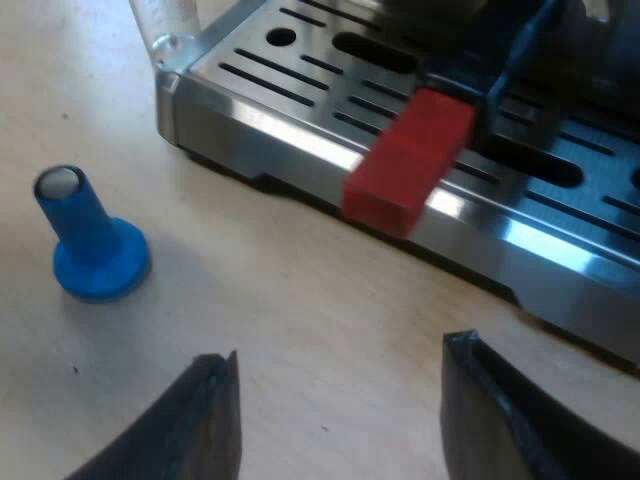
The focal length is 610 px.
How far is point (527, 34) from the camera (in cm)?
20.4
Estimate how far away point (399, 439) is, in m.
0.29
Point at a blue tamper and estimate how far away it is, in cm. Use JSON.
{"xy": [90, 245], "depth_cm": 31.6}
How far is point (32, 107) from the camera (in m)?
0.43
